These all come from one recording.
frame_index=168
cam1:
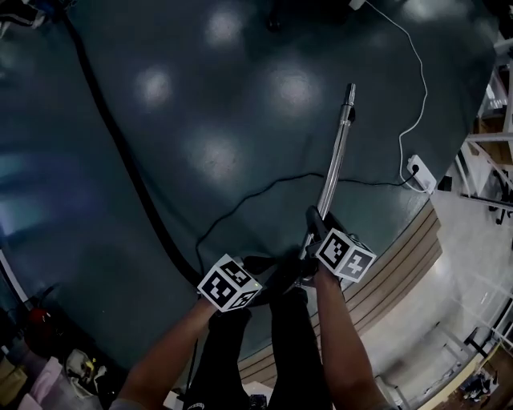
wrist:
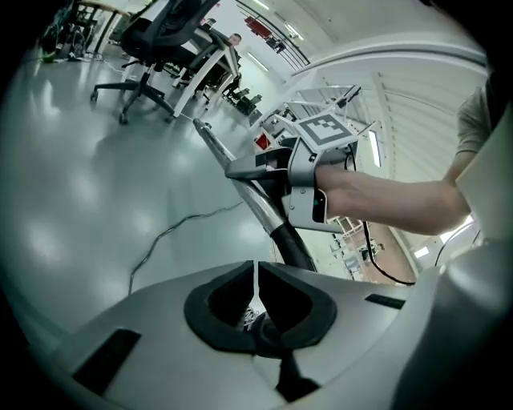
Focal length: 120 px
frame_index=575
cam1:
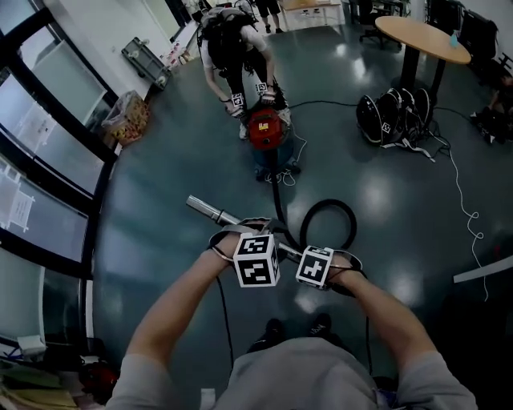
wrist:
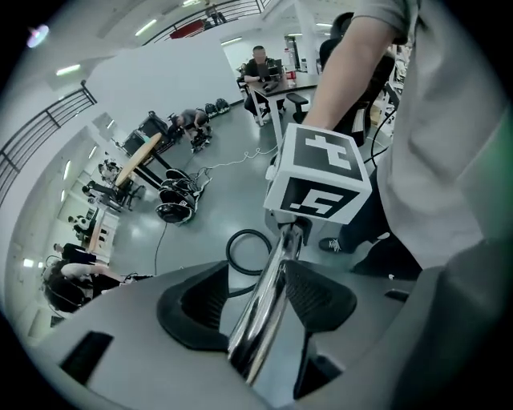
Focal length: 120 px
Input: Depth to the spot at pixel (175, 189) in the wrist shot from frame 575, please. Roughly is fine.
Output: 47 inches
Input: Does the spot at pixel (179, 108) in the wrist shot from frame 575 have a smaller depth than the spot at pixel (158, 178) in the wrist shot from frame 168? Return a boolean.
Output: false
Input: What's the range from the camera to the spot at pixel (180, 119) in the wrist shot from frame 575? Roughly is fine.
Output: 78 inches
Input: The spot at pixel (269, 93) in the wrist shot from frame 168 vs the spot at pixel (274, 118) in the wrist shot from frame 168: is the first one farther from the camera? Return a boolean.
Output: true
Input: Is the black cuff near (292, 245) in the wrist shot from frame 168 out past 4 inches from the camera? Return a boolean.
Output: true
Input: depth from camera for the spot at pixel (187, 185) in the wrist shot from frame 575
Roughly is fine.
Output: 53 inches
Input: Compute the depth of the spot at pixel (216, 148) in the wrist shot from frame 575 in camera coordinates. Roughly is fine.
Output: 78 inches
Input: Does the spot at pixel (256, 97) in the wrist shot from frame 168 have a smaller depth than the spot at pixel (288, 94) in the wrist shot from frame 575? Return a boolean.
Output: false
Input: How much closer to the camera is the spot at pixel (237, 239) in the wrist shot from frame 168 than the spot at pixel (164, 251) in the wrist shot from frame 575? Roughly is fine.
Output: 24 inches
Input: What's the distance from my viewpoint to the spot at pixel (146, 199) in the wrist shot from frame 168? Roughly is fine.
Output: 15 inches
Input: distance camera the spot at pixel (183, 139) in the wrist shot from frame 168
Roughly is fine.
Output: 30 inches
